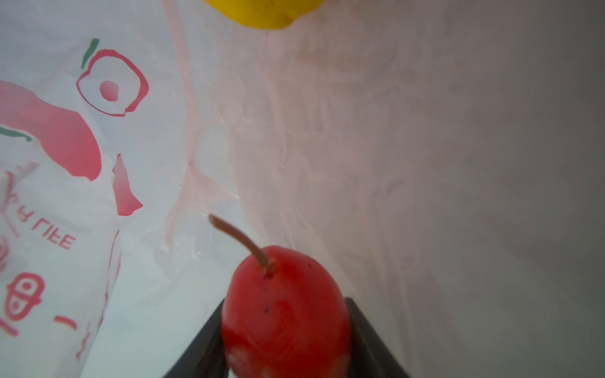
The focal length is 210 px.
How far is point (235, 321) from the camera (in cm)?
7.0
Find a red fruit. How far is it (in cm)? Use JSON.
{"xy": [285, 327], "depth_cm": 6.4}
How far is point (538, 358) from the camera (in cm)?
7.4
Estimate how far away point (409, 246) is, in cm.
10.4
